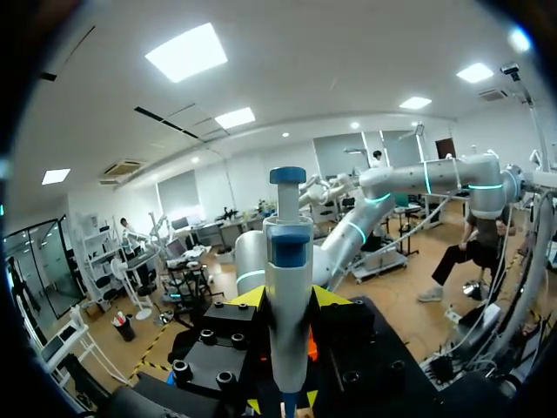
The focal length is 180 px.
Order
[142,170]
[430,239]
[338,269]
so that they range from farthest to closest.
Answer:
[142,170] > [430,239] > [338,269]

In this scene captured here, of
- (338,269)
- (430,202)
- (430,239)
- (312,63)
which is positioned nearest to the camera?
(338,269)

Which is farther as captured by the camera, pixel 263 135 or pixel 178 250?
pixel 263 135

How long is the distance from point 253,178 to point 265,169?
0.447 metres

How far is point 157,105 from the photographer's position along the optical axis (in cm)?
144.8

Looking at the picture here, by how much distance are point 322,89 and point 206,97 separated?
165.2 centimetres

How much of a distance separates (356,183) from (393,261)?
1152 millimetres

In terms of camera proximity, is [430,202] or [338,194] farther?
[430,202]

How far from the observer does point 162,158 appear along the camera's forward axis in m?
3.339

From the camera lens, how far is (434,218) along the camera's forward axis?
303.3 cm

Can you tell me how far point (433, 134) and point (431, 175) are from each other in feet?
22.698

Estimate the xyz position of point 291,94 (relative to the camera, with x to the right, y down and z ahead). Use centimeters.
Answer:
(5.5, -183.4, 230.7)

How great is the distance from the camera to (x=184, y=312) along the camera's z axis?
3.998ft

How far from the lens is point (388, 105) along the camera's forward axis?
302.6 cm

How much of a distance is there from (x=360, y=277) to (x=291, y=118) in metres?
3.168

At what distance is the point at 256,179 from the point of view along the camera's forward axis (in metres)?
5.210

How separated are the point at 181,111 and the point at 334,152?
14.336 feet

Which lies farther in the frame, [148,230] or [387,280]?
[148,230]

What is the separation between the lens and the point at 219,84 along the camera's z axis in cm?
159.4

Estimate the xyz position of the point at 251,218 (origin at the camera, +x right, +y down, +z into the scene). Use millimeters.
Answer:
(-828, 6, 4281)

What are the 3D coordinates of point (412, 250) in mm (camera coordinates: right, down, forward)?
(1953, 505, 2370)

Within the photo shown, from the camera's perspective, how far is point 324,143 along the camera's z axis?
5108 mm

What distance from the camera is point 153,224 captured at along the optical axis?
246.0 centimetres
